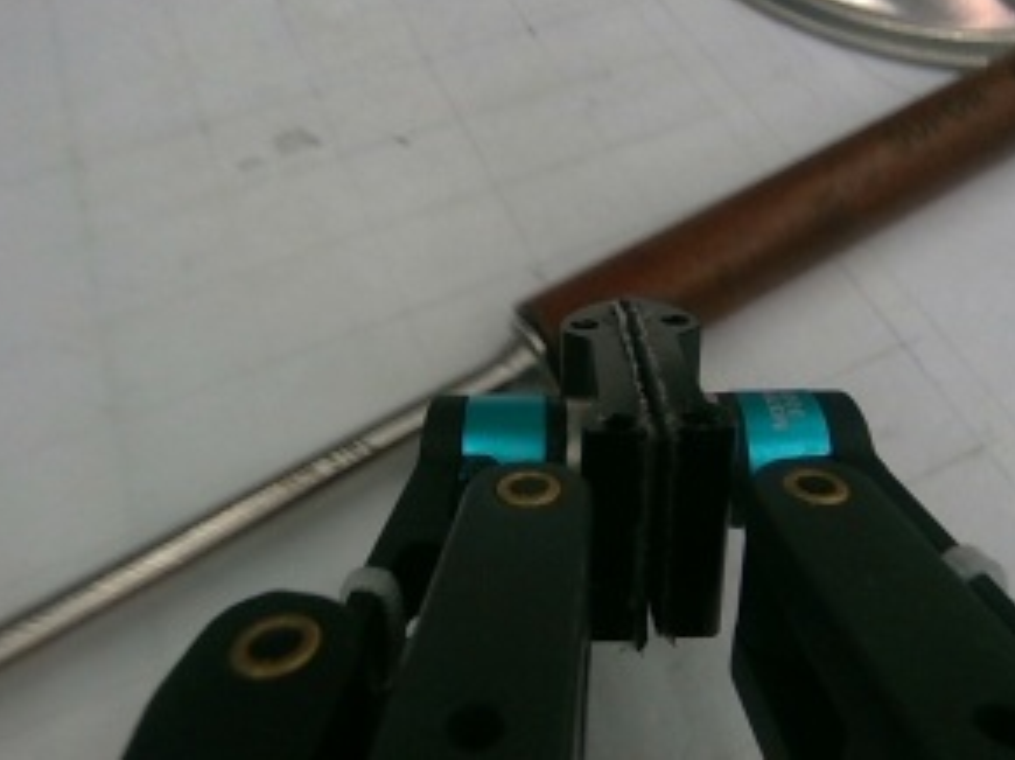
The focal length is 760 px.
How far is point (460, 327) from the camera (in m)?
0.123
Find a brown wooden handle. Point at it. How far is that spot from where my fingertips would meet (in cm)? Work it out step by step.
Where the fingertips would meet: pixel (605, 383), depth ~ 11.2 cm
Brown wooden handle: pixel (701, 264), depth ~ 11.8 cm
Forward = object depth - fingertip depth = 11.8 - 11.2 = 0.6 cm
Right of the fingertips ~ 1.5 cm
Down from the fingertips ~ -1.8 cm
Distance = sqrt(forward**2 + right**2 + down**2) = sqrt(0.6**2 + 1.5**2 + (-1.8)**2) = 2.4 cm
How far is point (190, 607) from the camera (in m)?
0.102
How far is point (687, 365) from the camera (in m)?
0.083
